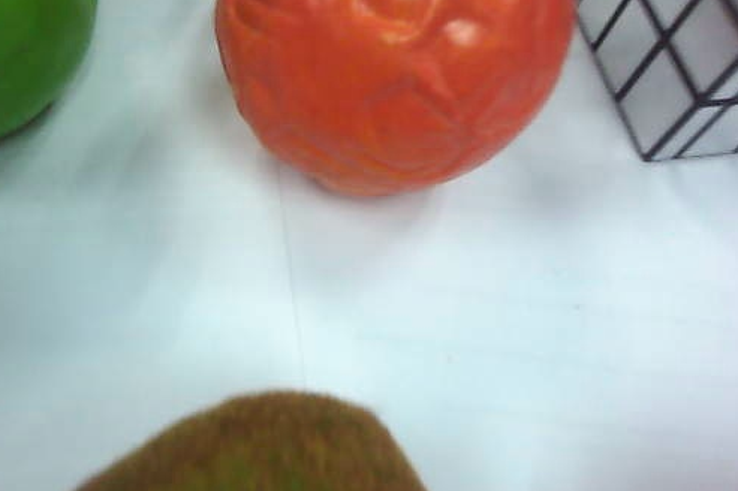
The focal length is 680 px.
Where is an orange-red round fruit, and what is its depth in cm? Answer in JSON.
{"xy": [385, 65], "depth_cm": 12.6}
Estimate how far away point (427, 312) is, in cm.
16.9
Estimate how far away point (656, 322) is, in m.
0.172
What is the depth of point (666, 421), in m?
0.161
